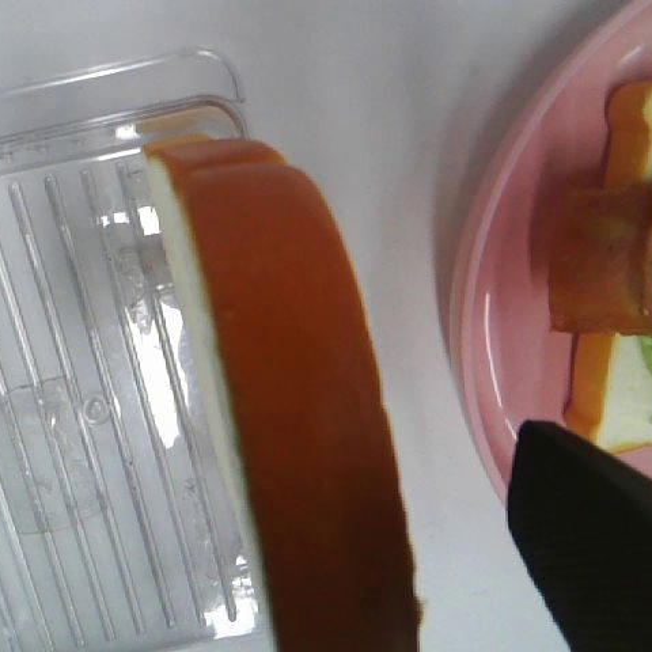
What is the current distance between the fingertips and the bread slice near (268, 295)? I'd put it at 5.0 centimeters.
